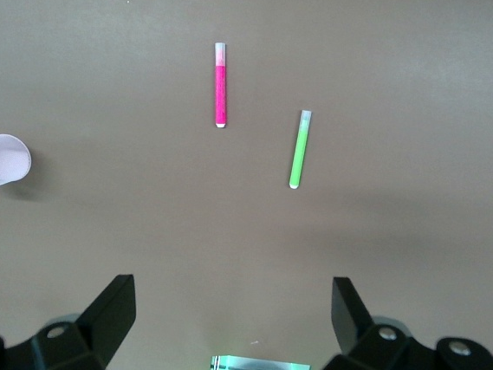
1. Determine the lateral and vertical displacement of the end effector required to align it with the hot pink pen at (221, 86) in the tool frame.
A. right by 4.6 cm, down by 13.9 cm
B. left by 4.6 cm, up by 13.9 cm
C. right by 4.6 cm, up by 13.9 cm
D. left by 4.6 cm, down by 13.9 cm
B. left by 4.6 cm, up by 13.9 cm
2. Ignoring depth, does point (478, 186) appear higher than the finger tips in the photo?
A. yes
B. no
A. yes
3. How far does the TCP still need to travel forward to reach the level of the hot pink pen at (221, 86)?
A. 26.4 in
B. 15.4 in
B. 15.4 in
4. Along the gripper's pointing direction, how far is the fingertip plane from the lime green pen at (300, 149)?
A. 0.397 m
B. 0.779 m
A. 0.397 m
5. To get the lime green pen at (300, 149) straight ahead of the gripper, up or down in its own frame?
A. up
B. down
A. up
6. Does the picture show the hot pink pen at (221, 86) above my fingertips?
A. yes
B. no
A. yes
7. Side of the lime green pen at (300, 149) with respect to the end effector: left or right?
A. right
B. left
A. right
